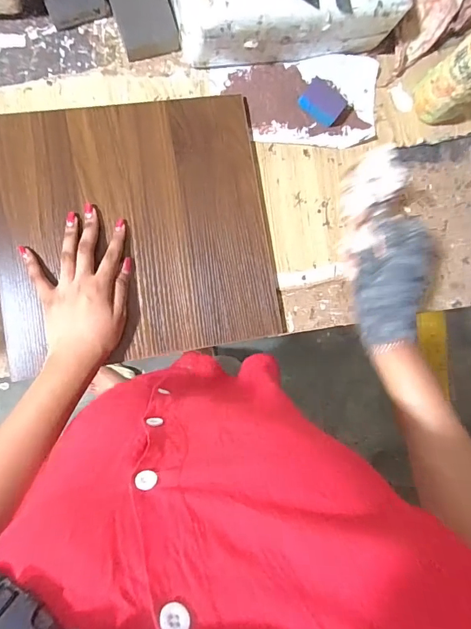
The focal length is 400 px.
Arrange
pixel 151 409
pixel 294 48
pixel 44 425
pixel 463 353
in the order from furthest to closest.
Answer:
1. pixel 463 353
2. pixel 294 48
3. pixel 44 425
4. pixel 151 409

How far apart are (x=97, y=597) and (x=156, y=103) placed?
1.660ft

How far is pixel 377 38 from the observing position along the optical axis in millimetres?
516

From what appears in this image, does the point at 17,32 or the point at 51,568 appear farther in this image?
the point at 17,32

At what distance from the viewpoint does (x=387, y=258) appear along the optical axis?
0.43 meters

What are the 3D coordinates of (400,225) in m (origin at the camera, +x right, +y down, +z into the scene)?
(0.181, -0.099, 0.438)

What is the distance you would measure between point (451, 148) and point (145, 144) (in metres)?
0.45

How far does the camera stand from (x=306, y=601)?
17.8 centimetres

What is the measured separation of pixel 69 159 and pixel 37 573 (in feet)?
1.44

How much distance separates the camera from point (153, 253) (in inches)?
19.20

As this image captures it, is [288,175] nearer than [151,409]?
No

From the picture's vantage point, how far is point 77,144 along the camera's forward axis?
47.3 centimetres

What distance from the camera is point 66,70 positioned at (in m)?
0.49

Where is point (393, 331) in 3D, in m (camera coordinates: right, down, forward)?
(0.167, 0.016, 0.426)

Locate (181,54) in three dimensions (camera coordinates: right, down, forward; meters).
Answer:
(-0.073, -0.349, 0.510)

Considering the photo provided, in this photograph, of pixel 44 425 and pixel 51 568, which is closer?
pixel 51 568

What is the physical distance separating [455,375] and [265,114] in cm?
157.0

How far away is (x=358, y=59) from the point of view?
54.5cm

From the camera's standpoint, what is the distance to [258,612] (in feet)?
0.57

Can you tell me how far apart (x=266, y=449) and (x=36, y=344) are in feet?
1.12

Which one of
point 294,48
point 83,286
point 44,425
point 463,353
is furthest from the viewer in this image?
point 463,353

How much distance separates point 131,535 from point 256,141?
48.3 centimetres

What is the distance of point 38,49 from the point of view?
482 mm
